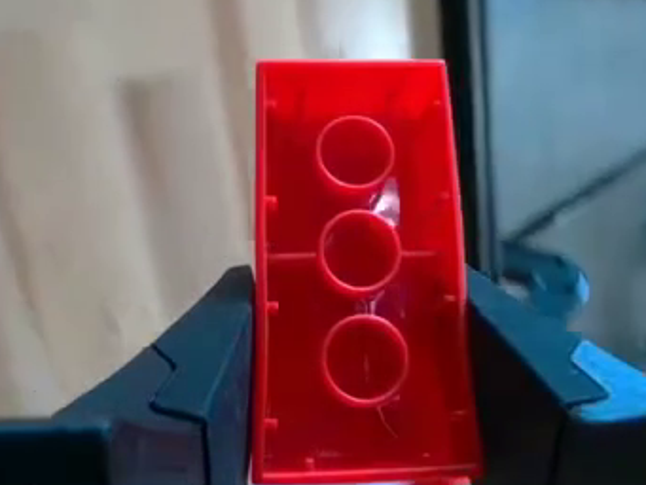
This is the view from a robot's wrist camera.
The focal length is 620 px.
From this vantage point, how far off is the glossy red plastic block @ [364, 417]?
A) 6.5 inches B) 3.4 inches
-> B)
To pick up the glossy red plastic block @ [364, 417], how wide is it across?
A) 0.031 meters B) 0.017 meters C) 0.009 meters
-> A)
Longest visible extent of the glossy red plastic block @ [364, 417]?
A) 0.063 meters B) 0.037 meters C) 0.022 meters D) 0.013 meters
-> A)
